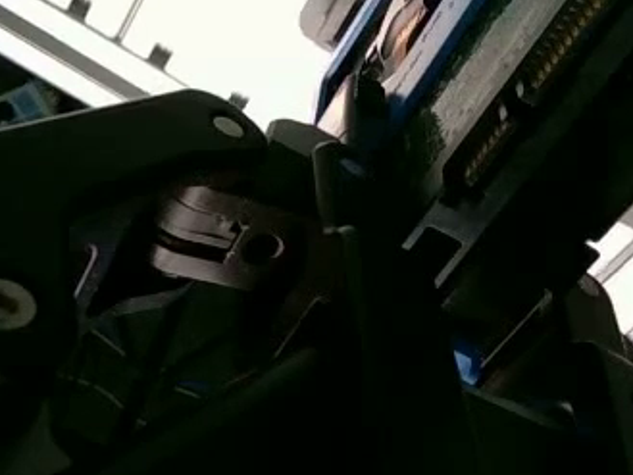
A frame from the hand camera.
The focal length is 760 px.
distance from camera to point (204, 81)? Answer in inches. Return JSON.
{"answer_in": 13.7}
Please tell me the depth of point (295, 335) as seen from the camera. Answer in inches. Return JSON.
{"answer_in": 4.0}
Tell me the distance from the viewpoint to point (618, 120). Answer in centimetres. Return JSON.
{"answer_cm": 10.5}
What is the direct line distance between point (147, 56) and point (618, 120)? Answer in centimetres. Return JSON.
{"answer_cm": 27.8}
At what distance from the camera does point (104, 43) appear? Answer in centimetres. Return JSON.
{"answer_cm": 34.4}
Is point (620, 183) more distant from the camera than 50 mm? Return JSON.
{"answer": true}
